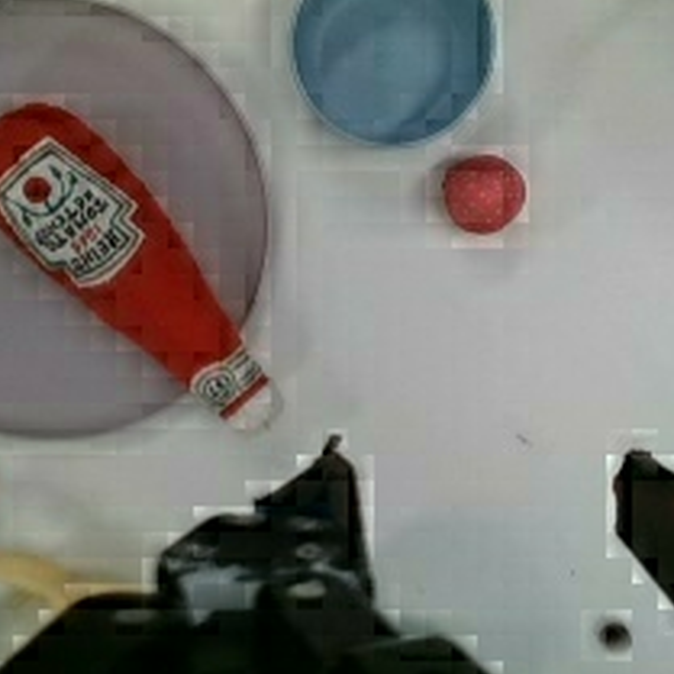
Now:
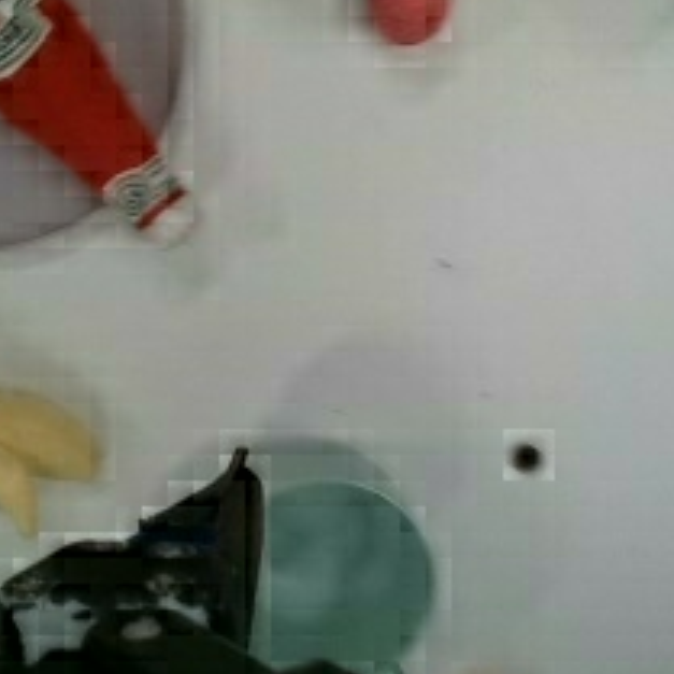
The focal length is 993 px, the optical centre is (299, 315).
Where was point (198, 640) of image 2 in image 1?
on the gripper
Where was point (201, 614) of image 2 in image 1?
on the gripper
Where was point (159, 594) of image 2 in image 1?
on the gripper
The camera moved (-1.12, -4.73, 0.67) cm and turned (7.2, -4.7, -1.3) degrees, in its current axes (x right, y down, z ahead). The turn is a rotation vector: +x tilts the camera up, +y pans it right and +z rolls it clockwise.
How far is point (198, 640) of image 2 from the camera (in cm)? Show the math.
In image 1: it moves with the camera, so can't triangulate
Depth by eye ≈ 10.1 cm
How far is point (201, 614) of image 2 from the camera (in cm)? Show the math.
In image 1: it moves with the camera, so can't triangulate
Depth by eye ≈ 11.0 cm
